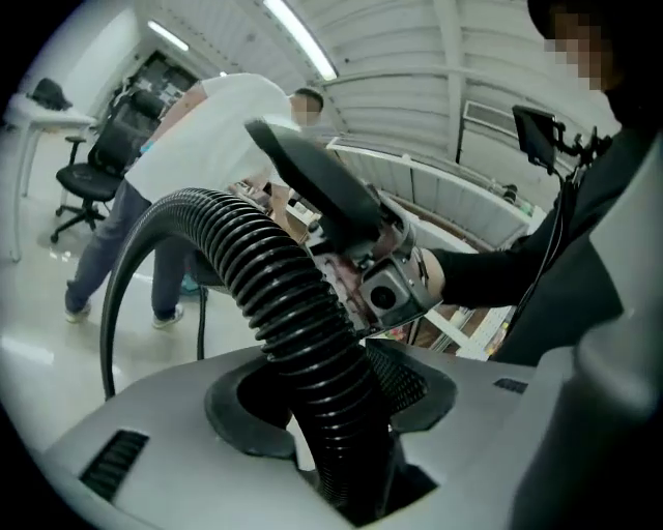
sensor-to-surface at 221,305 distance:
1.19 metres
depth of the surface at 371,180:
1.75 metres
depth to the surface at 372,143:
2.04 metres
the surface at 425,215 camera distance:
1.53 metres
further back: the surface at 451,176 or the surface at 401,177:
the surface at 401,177
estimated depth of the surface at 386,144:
1.89 metres
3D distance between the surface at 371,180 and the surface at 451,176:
1.03 metres
